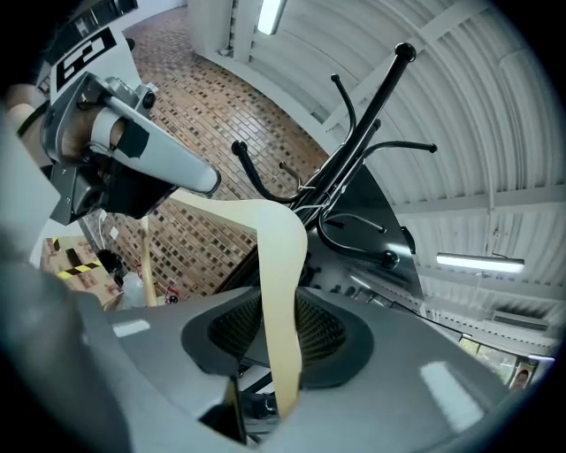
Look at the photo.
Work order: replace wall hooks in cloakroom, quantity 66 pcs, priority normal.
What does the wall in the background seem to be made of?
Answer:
Brick
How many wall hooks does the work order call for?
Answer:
66 pcs
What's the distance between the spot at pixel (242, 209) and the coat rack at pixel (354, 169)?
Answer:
20.6 centimetres
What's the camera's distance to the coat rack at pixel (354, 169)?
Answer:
21.3 centimetres
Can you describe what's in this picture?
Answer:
A robot gripper holds a pale, curved hanger-like piece in front of a black coat rack, in a room with a brick wall and a white ribbed ceiling with strip lights.
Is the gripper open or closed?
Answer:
Closed on a pale object
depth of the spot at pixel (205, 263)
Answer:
93.7 centimetres
